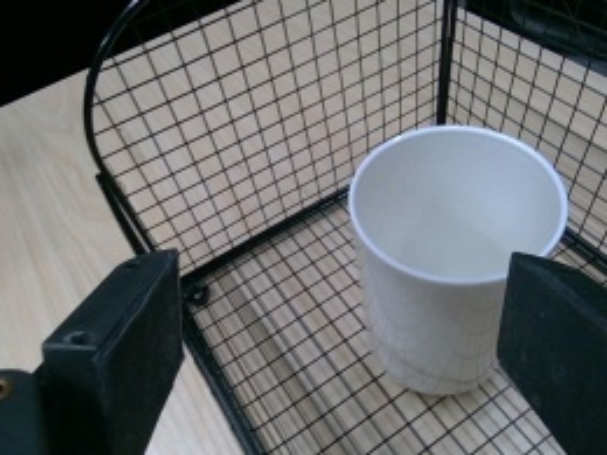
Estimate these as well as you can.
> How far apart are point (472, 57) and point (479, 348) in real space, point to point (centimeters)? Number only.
29.5
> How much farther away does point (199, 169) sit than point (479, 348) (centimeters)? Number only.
18.0
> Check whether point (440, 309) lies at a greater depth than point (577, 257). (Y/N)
N
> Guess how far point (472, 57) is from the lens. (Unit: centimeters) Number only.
41.4
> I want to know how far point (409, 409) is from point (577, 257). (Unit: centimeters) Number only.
13.1
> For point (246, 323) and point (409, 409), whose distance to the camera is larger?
point (246, 323)
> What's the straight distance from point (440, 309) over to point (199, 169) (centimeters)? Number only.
24.8
